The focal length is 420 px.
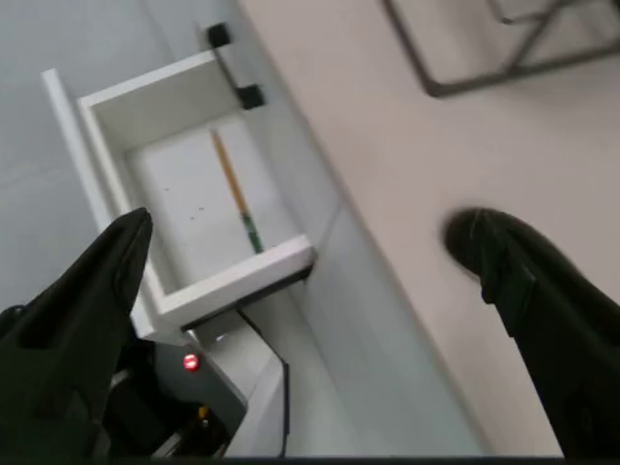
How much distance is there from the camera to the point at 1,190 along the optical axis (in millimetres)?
1042

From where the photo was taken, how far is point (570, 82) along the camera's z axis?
27.7cm

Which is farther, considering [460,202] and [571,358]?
[460,202]

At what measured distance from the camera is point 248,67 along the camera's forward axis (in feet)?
1.359

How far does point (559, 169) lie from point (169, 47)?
1.107 m

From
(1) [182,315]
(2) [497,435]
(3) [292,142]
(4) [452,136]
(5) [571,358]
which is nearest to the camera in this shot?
(5) [571,358]

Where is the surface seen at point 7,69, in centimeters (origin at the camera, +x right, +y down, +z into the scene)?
(-85.3, -46.1, 112.1)

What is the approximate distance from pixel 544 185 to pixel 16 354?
26.5 cm

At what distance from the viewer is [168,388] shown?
0.732m

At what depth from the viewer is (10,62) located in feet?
3.690

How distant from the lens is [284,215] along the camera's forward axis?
662 mm

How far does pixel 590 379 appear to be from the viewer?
78mm

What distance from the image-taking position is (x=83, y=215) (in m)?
1.028

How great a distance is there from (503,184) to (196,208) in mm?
506

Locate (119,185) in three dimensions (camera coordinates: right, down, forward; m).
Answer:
(-0.246, -0.060, 0.525)

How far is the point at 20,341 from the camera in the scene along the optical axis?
0.071m

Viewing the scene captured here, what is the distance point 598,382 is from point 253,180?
62.4 centimetres

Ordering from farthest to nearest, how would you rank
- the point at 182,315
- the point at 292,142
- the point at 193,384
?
the point at 193,384 → the point at 182,315 → the point at 292,142

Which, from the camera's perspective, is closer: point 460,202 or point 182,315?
point 460,202

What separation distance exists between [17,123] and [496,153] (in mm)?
1254

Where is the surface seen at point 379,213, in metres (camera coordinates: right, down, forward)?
(0.038, -0.010, 0.236)

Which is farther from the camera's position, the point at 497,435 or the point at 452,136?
the point at 452,136

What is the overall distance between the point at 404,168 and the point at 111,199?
1.307 ft
